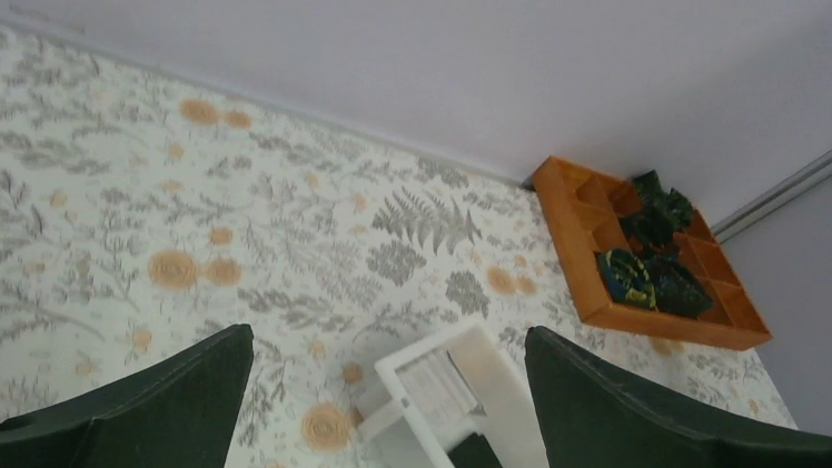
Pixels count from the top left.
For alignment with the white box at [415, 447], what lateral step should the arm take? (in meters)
Right: 0.016 m
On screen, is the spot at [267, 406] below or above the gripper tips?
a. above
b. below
b
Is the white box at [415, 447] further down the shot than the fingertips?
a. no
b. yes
b
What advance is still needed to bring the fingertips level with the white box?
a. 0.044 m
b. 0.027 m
a
